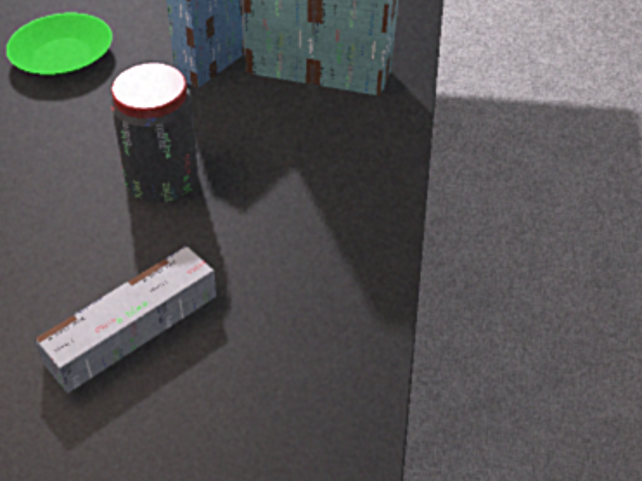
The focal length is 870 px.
The picture puts the plate near (59,44) at a depth of 1144mm.
Measured from the camera, the jar near (154,132) is 863mm away.
From the viewpoint of this photo, point (153,182) is 912mm away.
Point (412,0) is at a depth of 1227mm.
